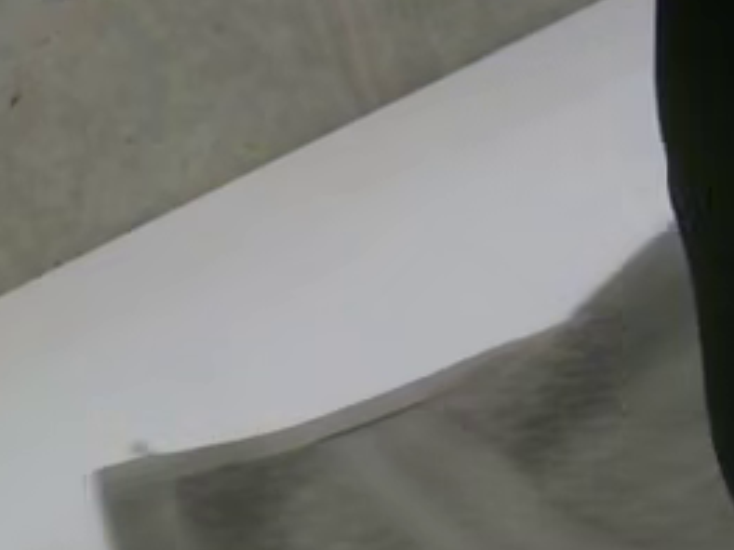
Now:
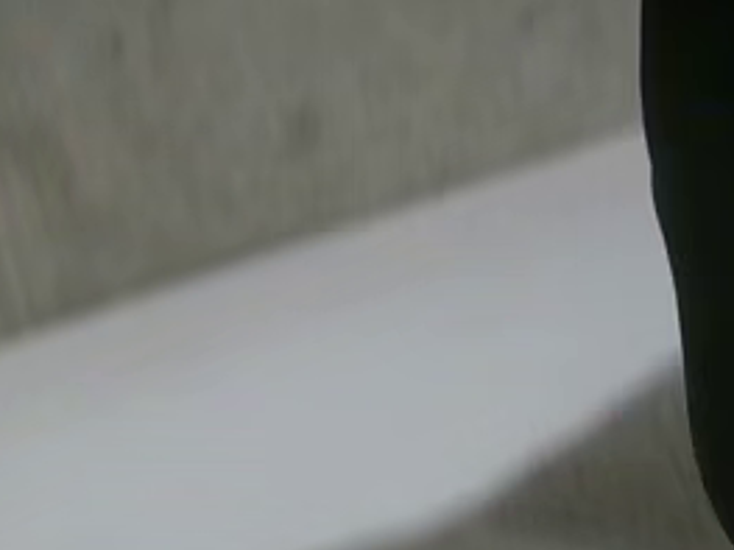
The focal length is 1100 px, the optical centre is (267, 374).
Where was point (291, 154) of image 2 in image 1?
out of view
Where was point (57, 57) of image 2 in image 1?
out of view
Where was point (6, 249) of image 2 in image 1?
[353, 32]
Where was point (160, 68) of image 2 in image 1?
out of view
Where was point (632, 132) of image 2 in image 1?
out of view
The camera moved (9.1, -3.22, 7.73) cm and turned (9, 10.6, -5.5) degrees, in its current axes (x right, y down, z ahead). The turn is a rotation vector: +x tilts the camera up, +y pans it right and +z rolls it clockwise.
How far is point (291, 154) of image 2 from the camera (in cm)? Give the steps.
Same point in image 1: out of view, so can't triangulate
Depth by eye ≈ 71.4 cm
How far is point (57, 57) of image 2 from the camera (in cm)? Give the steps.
Same point in image 1: out of view, so can't triangulate
Depth by eye ≈ 63.0 cm
